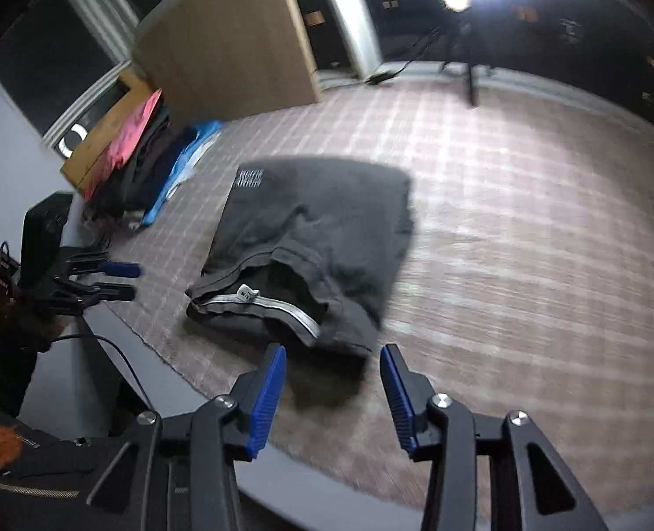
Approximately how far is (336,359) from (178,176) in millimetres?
532

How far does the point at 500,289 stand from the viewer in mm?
210

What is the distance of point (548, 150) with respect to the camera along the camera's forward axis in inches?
10.12

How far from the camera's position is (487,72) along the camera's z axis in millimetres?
371

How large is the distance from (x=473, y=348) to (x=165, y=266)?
1.498 ft

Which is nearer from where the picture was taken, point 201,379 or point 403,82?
point 201,379

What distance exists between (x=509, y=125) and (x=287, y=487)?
53.1 cm

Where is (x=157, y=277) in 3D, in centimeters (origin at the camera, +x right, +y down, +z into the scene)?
(-29.1, 1.8, 40.3)

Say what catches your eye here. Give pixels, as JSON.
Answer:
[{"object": "wooden box", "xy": [106, 131]}]

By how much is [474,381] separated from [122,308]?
1.881 feet

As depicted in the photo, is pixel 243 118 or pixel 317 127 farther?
pixel 243 118

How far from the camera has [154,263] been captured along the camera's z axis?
431 millimetres

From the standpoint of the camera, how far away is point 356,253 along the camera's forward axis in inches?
9.97

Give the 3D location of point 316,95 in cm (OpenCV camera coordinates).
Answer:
(-2.3, -34.5, 47.2)

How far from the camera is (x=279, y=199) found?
300mm

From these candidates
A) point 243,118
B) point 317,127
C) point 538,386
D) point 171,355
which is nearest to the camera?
point 538,386

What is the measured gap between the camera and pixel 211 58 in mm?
460

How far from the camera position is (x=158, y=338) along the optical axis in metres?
0.336
